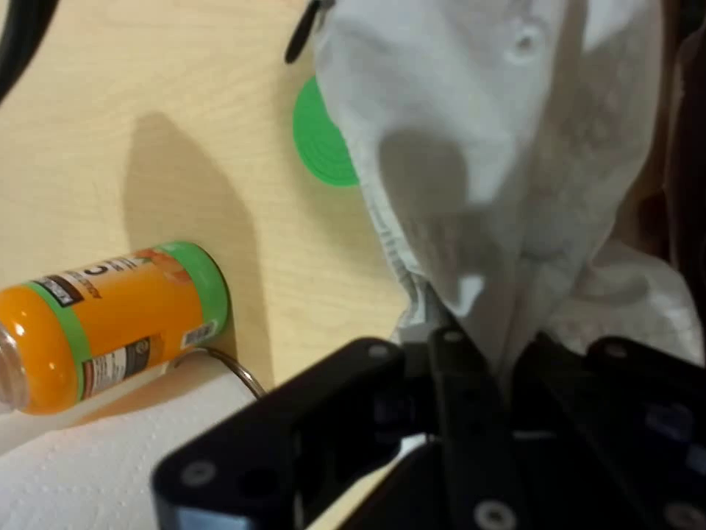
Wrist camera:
**Question:** i need the depth for the cap at pixel (323, 143)
Measure in cm.
**Answer:** 33.0

**Question:** does the camera sit more than 30 cm from pixel (54, 272)
Reply YES or NO.
**Answer:** YES

**Question:** closer to camera: pixel (182, 408) or pixel (271, 403)?
**Answer:** pixel (271, 403)

**Question:** What's the depth of pixel (529, 252) in this frame (cm)?
**Answer:** 13.1

**Question:** i need the depth for pixel (461, 355)
Measure in cm.
**Answer:** 12.1

